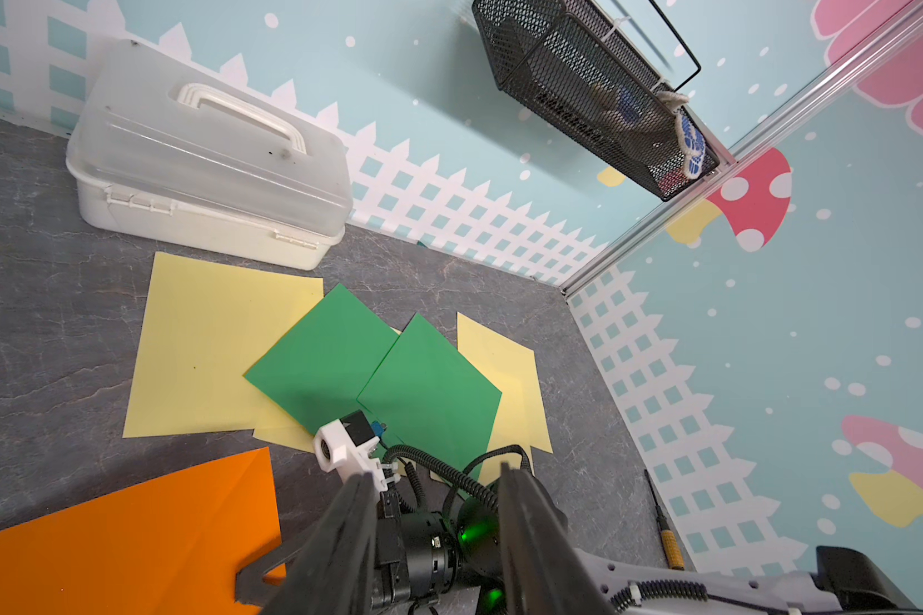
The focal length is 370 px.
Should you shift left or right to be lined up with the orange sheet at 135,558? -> Left
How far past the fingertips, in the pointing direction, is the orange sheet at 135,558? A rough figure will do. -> 8 centimeters
